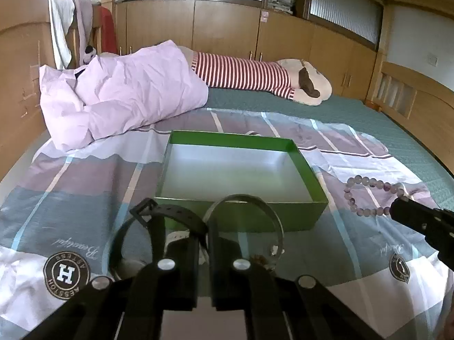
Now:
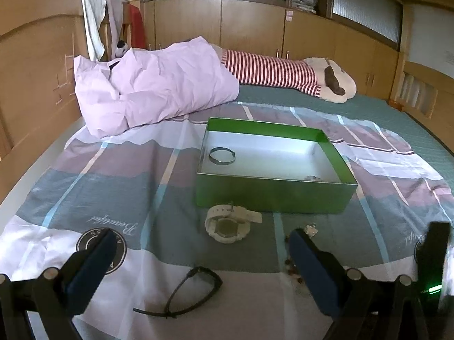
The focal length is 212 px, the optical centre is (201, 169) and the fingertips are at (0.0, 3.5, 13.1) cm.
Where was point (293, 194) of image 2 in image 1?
[258, 214]
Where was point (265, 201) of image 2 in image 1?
[229, 220]
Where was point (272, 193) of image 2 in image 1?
[236, 213]
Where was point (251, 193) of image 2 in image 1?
[214, 213]
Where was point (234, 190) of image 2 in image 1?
[196, 211]
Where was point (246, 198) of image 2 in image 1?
[209, 218]
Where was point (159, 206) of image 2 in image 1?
[120, 228]
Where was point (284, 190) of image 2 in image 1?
[248, 211]
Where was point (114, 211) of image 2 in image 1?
[77, 233]
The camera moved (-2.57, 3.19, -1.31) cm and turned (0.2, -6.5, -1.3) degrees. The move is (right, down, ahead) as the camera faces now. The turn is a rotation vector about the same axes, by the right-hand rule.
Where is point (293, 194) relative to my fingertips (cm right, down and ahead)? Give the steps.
Match in image 1: (258, 214)
Lens distortion: small
Corrected for the turn = (258, 214) rotated by (-0.2, 6.5, 1.3) degrees = (284, 218)
Parallax in y = 218 - 194 = 24 px
Pixels from centre = 218 - 169 = 49 px
Depth = (focal length × move down - pixels from centre × move ahead) / parallax = (212 × 3.19 - 49 × (-1.31)) / 24 = (676.28 - (-64.19)) / 24 = 740.47 / 24 = 30.9 cm
Right of the camera ≈ 14.3 cm
Down from the camera ≈ 3.9 cm
From the fingertips = (right, down, depth) - fingertips = (14.3, 3.9, 30.9) - (0.0, 3.5, 13.1) = (14.3, 0.4, 17.8) cm
Between the fingers? no
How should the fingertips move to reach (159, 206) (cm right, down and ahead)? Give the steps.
Match in image 1: (120, 228)
Lens distortion: too large to triangulate
Estimated depth ≈ 34.2 cm
Right of the camera ≈ -7.0 cm
Down from the camera ≈ 6.1 cm
From the fingertips = (right, down, depth) - fingertips = (-7.0, 6.1, 34.2) - (0.0, 3.5, 13.1) = (-7.0, 2.6, 21.1) cm
Between the fingers? no
